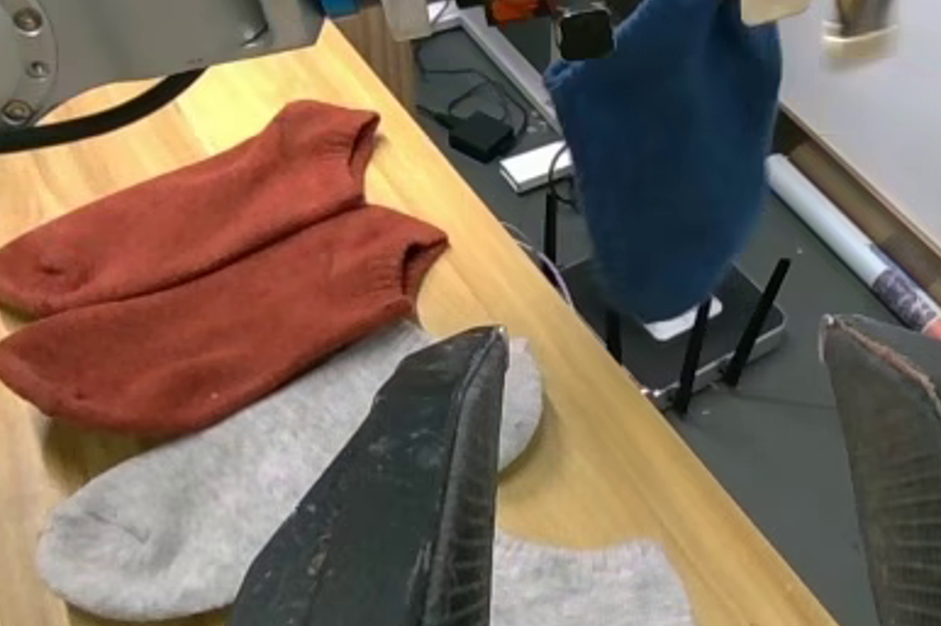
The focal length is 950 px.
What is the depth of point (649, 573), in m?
0.335
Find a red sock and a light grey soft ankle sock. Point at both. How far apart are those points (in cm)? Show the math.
Red sock: at (186, 222), depth ≈ 45.0 cm
Light grey soft ankle sock: at (159, 534), depth ≈ 33.5 cm
Difference in the image plane ≈ 11.9 cm
Depth difference = 45.0 - 33.5 = 11.5 cm
Straight-line distance = √(difference in the image plane² + depth difference²) = √(11.9² + 11.5²) = 16.5 cm
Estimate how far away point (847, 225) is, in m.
1.319
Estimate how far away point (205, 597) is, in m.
0.317
